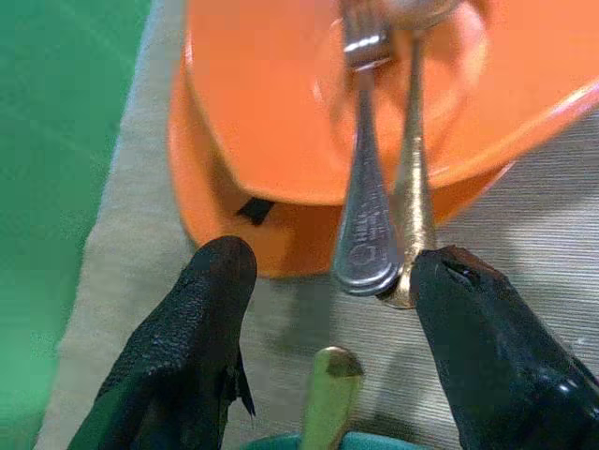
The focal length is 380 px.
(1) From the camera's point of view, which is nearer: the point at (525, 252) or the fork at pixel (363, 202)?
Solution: The fork at pixel (363, 202).
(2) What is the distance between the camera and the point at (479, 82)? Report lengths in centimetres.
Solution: 17.2 centimetres.
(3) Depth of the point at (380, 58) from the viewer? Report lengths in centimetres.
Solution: 18.8 centimetres.
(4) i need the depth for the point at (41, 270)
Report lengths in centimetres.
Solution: 25.1 centimetres.
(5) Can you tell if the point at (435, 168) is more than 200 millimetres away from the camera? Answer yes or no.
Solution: No.
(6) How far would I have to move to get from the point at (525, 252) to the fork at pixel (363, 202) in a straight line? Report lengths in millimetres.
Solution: 109 millimetres.
